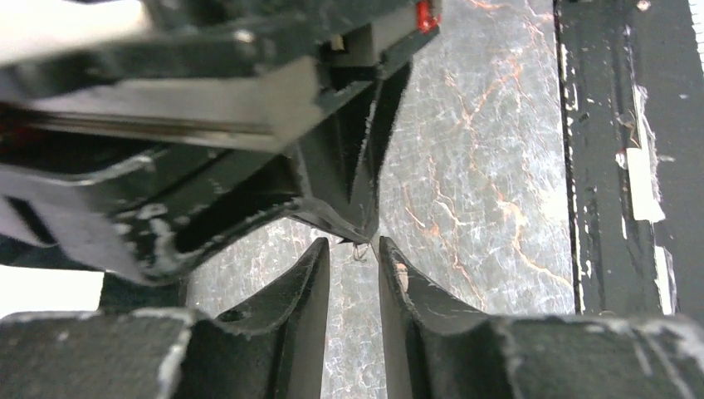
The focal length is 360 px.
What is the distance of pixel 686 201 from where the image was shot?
313 millimetres

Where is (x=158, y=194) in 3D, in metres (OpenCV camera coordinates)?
(-0.025, -0.001, 0.044)

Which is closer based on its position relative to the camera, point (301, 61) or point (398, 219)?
point (301, 61)

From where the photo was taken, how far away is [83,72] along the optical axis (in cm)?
4.2

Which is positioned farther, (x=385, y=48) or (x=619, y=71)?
(x=619, y=71)

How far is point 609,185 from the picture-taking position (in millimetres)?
344

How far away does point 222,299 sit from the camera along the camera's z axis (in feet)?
1.71

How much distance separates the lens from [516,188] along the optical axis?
38.2 cm

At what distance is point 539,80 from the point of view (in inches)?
15.78

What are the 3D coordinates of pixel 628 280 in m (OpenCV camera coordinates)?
(0.243, 0.071, 0.318)

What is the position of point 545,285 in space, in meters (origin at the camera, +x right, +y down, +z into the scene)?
(0.183, 0.083, 0.348)

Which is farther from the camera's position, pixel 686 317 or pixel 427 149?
pixel 427 149

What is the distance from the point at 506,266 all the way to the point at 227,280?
1.258 feet

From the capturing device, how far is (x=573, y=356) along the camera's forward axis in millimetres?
31

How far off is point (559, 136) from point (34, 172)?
0.42m

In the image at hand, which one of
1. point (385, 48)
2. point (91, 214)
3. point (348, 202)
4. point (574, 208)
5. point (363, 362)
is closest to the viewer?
point (91, 214)

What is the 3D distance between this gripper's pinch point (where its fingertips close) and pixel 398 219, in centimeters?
28.9

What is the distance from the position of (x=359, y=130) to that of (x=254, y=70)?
0.217 ft

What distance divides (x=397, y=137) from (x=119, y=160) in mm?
435

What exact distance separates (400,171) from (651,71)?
0.27 m

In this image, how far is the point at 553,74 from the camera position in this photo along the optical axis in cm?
39.5

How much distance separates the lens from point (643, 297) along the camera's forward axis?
12.21 inches

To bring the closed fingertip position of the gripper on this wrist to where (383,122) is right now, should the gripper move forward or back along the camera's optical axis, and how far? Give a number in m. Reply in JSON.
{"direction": "back", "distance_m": 0.024}

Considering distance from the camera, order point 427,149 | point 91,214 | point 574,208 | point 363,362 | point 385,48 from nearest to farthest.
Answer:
1. point 91,214
2. point 385,48
3. point 574,208
4. point 363,362
5. point 427,149

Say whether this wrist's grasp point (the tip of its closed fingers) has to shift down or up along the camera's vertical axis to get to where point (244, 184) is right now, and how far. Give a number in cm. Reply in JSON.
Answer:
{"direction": "up", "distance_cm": 2.2}

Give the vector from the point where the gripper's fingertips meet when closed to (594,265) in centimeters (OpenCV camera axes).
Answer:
(22.3, 4.2, 18.4)

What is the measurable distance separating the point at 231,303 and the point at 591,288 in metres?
0.44
